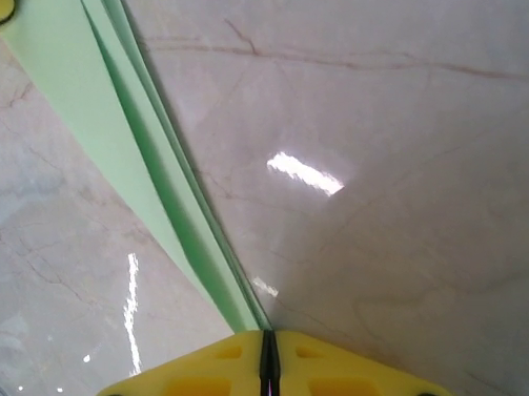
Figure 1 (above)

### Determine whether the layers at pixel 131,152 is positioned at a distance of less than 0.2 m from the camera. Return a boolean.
true

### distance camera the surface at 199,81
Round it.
roughly 0.08 m

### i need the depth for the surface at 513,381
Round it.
roughly 0.07 m

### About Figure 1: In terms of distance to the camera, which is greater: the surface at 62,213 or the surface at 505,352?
the surface at 62,213

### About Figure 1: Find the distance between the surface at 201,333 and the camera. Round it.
roughly 0.11 m

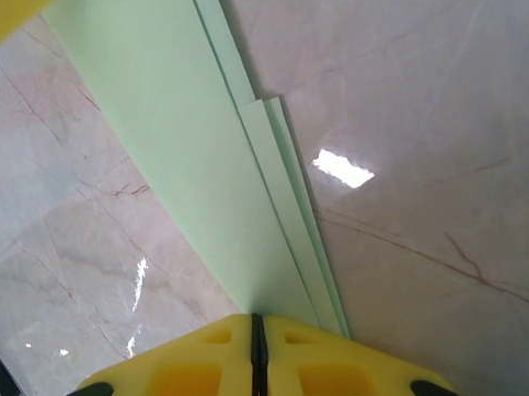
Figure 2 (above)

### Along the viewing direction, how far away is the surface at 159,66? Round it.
roughly 0.09 m

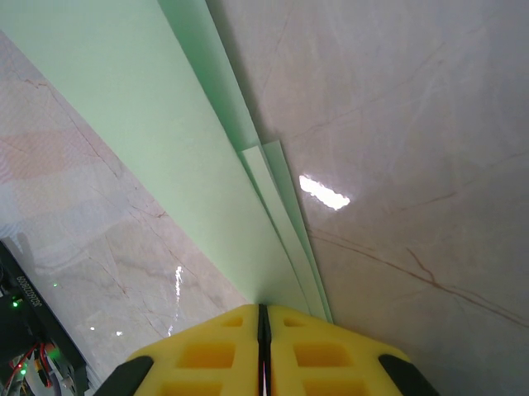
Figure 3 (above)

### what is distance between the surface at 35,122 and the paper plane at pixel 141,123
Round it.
roughly 0.11 m

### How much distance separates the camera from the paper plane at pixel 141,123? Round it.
roughly 0.10 m

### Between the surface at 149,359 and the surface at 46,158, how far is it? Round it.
roughly 0.16 m

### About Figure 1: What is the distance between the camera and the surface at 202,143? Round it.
roughly 0.08 m

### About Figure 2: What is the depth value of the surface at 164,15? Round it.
roughly 0.08 m

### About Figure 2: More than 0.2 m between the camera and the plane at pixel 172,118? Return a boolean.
false

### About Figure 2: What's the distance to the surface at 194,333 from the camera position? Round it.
roughly 0.08 m

